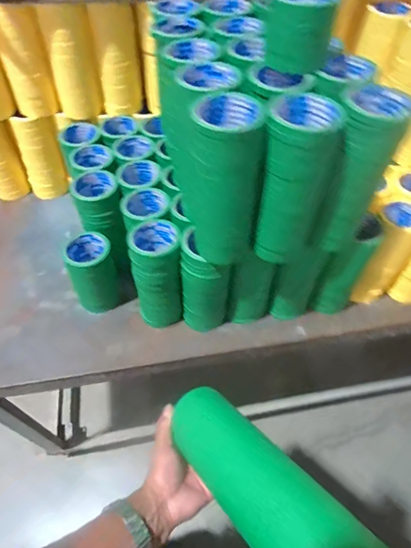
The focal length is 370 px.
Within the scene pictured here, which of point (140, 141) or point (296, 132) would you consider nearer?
point (296, 132)

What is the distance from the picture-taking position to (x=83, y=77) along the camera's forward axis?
2.751ft

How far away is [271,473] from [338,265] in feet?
1.361

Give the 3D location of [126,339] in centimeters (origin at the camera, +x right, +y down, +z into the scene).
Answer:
(-17.5, 14.5, 82.3)

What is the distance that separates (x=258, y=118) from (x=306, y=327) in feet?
1.638

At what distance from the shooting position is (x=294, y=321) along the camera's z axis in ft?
2.710

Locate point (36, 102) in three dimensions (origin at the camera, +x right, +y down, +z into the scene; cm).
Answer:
(-40.5, -41.1, 88.6)

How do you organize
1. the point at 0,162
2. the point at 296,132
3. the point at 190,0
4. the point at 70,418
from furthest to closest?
1. the point at 70,418
2. the point at 0,162
3. the point at 190,0
4. the point at 296,132

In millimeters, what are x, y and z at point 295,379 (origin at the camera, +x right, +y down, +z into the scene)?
(355, 419, 1465)

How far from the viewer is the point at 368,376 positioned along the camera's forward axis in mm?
1442

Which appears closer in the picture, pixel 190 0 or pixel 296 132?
pixel 296 132

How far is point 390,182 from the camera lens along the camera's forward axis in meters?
0.815

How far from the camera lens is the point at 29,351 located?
0.841 m

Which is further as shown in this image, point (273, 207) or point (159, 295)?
point (159, 295)

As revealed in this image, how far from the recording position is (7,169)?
100.2 cm

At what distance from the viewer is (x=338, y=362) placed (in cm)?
145.5

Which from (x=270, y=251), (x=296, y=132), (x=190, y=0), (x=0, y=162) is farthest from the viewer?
(x=0, y=162)

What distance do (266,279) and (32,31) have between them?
0.687 meters

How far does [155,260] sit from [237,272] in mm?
156

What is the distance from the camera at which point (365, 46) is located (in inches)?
32.85

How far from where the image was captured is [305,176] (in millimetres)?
510

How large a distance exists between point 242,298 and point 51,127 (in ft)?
2.087

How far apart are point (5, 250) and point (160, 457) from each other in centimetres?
75.2
